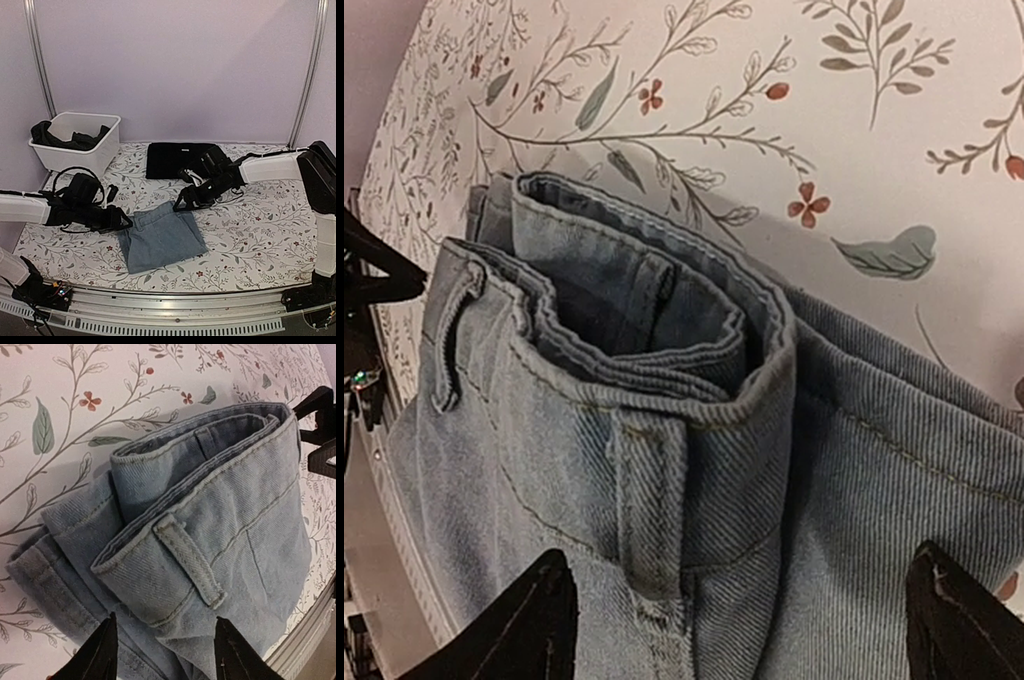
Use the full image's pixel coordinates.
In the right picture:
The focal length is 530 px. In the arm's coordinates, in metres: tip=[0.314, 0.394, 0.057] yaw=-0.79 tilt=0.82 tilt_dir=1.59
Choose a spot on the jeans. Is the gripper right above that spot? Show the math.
Jeans: pixel (701, 448)
Going straight down, the gripper lands at: (812, 535)
Offset right in the picture ≈ -0.006 m
Offset up in the picture ≈ 0.025 m
Picture right, in the arm's axes = (cos(yaw), sin(yaw)) = (cos(-0.79), sin(-0.79)) = (0.704, -0.710)
Picture up, in the arm's axes = (-sin(yaw), cos(yaw)) = (0.710, 0.704)
Move = offset right · picture right + offset up · picture up = -0.006 · (0.704, -0.710) + 0.025 · (0.710, 0.704) = (0.014, 0.022) m
Target = tip + move = (0.314, 0.394) + (0.014, 0.022) = (0.328, 0.416) m
Distance to move = √(0.014² + 0.022²) = 0.026 m
Lined up (within 0.02 m)? 0.026 ≥ 0.02, so no
